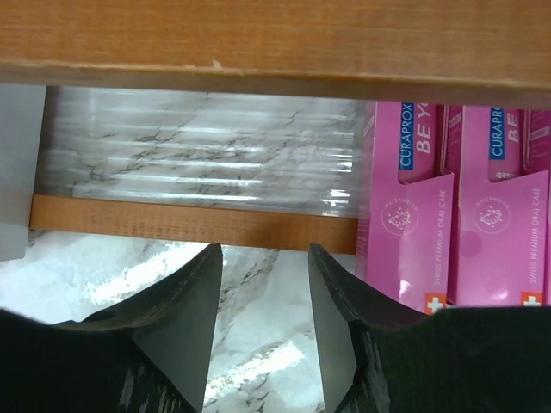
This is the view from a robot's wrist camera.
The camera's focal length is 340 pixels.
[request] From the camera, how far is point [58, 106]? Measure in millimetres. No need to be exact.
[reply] 213 mm
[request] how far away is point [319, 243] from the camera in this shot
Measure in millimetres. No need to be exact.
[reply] 181 mm
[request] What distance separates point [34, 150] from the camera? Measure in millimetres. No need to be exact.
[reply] 187 mm
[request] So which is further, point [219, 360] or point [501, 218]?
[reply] point [219, 360]
